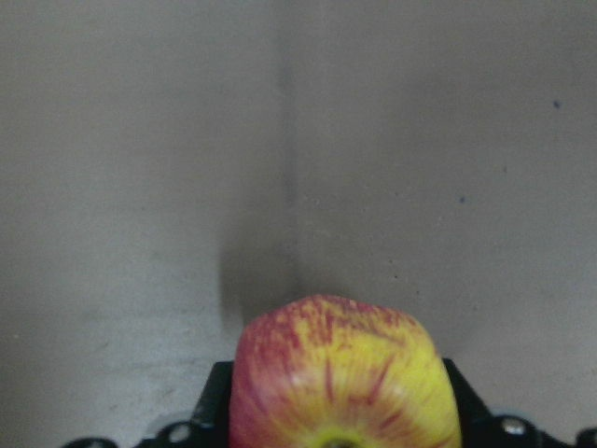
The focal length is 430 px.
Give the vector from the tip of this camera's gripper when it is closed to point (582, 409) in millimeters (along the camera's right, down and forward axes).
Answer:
(94, 12, 2)

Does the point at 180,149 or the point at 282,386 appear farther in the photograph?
the point at 180,149

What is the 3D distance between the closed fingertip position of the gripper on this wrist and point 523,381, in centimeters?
7.2

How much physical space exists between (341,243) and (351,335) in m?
0.046

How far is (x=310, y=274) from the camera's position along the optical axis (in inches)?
6.22

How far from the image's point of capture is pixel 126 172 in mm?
155

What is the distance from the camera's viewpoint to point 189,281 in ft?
0.520

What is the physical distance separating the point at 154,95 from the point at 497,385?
16.4 centimetres

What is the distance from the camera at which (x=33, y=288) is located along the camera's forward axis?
0.159m

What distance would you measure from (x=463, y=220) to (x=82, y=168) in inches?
5.46

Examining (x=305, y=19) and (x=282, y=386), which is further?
(x=305, y=19)

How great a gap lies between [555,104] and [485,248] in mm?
57

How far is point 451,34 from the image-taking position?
0.152m

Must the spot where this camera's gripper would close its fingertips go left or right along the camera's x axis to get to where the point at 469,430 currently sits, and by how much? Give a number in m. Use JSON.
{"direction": "right", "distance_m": 0.033}

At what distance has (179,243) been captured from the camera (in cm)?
15.7

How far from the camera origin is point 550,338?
0.160 metres

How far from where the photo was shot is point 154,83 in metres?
0.153

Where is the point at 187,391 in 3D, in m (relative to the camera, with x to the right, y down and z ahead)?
(-0.042, 0.062, 0.162)

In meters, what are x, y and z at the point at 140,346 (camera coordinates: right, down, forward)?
(-0.059, 0.045, 0.160)

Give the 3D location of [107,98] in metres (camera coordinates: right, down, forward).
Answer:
(-0.068, -0.045, 0.153)

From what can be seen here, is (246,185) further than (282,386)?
Yes

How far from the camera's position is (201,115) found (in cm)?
15.4
